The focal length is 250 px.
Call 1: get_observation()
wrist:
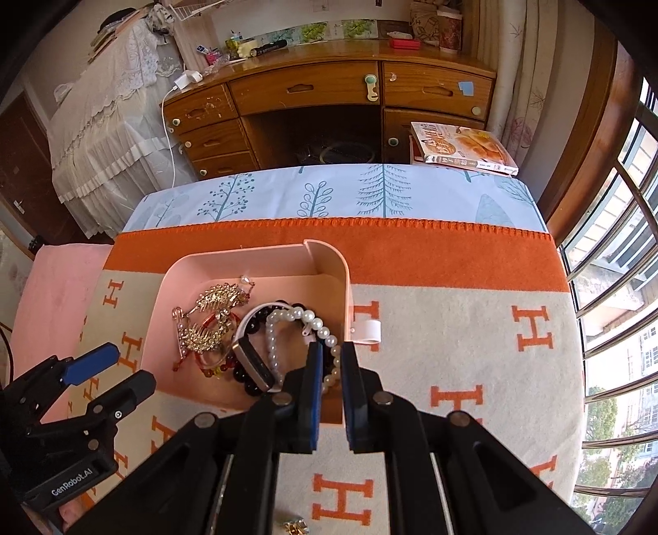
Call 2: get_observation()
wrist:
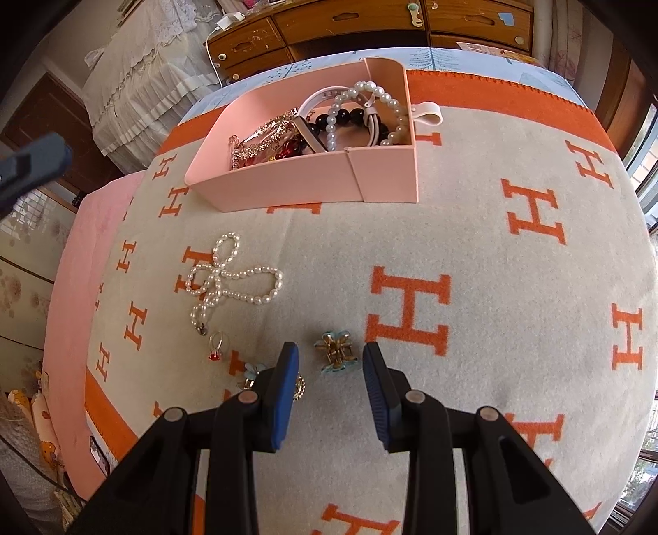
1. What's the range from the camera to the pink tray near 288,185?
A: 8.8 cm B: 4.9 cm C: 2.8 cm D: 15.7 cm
D
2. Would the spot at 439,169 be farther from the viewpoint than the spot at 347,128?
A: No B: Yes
A
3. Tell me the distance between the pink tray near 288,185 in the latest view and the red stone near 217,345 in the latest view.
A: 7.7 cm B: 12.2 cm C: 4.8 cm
B
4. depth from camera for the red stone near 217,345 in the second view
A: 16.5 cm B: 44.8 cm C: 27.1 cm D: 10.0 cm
A
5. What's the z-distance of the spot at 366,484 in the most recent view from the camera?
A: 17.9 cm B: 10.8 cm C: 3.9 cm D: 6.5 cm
B
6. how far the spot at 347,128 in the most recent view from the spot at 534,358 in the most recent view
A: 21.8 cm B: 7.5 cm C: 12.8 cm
A
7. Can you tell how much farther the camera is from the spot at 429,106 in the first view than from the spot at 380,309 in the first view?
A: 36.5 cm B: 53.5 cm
A
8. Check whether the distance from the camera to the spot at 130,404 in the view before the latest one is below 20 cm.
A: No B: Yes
B
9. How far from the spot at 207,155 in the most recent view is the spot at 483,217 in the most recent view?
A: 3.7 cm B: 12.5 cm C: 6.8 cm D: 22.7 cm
D
